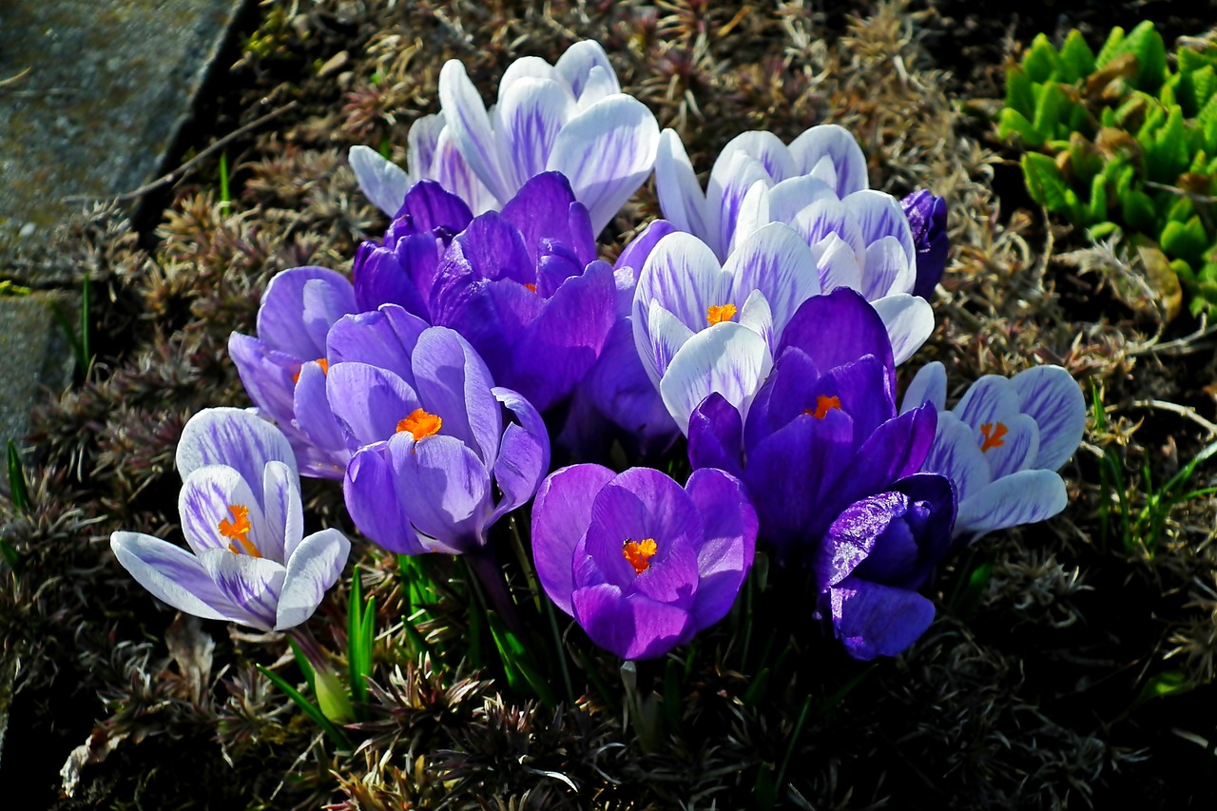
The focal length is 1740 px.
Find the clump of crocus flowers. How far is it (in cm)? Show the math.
Location: (616, 372)
Edge pixels: (192, 423), (1069, 378)
Apparent span = sqrt((1069 - 192)**2 + (423 - 378)**2) = 878 px
Actual span ~ 19.5 cm
Distance = focal length * actual span / apparent span = 1740 * 19.5 / 878 = 38.6 cm
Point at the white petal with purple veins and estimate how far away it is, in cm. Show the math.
Location: (607, 155)
Edge pixels: (591, 230), (628, 96)
Apparent span = sqrt((628 - 591)**2 + (230 - 96)**2) = 139 px
Actual span ~ 3.4 cm
Distance = focal length * actual span / apparent span = 1740 * 3.4 / 139 = 42.6 cm
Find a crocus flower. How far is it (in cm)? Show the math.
Location: (527, 138)
Edge pixels: (352, 160), (654, 118)
Apparent span = sqrt((654 - 352)**2 + (160 - 118)**2) = 305 px
Actual span ~ 7.5 cm
Distance = focal length * actual span / apparent span = 1740 * 7.5 / 305 = 42.8 cm
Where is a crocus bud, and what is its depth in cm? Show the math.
Location: (928, 238)
Edge pixels: (924, 189), (929, 298)
Apparent span = sqrt((929 - 924)**2 + (298 - 189)**2) = 109 px
Actual span ~ 2.7 cm
Distance = focal length * actual span / apparent span = 1740 * 2.7 / 109 = 43.1 cm
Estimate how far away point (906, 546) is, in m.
0.365
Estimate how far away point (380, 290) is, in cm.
39.9
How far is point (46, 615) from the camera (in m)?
0.503
